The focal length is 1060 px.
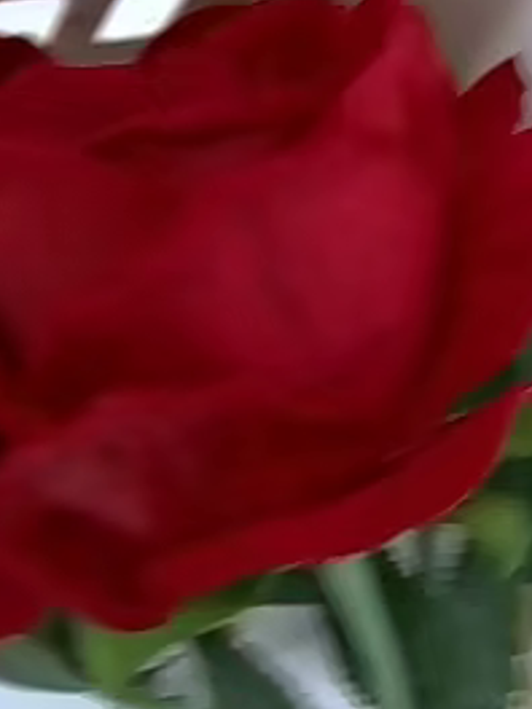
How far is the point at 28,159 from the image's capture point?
12.4 cm

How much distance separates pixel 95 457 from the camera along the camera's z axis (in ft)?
0.402

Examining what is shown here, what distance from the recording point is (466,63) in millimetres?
239

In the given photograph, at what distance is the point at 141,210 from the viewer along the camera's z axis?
12.2cm

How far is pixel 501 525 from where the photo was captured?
17.4 cm

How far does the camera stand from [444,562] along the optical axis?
0.186 metres

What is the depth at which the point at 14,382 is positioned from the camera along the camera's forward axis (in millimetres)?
128

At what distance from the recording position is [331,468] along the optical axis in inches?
5.03

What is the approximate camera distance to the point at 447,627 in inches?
7.40
